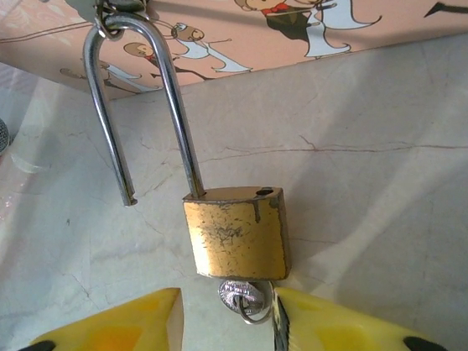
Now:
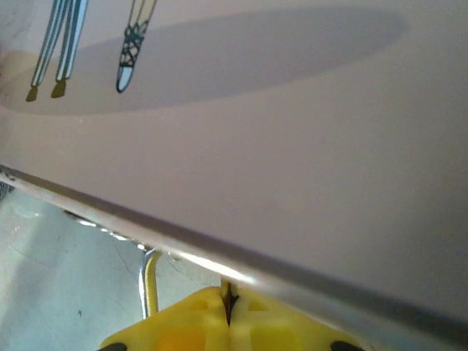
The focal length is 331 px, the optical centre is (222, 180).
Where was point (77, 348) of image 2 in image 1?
[66, 253]
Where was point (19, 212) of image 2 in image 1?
[18, 158]
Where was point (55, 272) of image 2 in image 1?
[48, 195]
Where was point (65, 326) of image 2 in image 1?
[55, 238]
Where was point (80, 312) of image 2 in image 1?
[68, 221]
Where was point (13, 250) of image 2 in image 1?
[13, 192]
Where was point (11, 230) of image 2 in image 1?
[11, 176]
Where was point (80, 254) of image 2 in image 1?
[68, 170]
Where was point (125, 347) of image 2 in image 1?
on the gripper
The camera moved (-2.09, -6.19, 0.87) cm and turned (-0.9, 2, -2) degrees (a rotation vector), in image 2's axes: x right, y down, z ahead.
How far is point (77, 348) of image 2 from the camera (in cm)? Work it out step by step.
Same point in image 1: (66, 253)
Lens distortion: small
Corrected for the turn = (66, 253) rotated by (0.9, -2, 2) degrees = (50, 243)
Parallax in y = 243 - 348 = -105 px
Pixels from centre = 243 - 180 = 63 px
Depth = (focal length * move down - pixels from centre * move ahead) / parallax = (331 * (-6.19) - 63 * 0.87) / (-105) = (-2048.89 - 54.81) / (-105) = -2103.7 / (-105) = 20.0 cm
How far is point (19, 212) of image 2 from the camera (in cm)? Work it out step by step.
Same point in image 1: (18, 158)
Lens distortion: small
Corrected for the turn = (18, 158) rotated by (0.9, -2, 2) degrees = (2, 145)
Parallax in y = 145 - 212 = -67 px
Pixels from centre = 145 - 180 = -35 px
Depth = (focal length * move down - pixels from centre * move ahead) / parallax = (331 * (-6.19) - (-35) * 0.87) / (-67) = (-2048.89 - (-30.45)) / (-67) = -2018.44 / (-67) = 30.1 cm
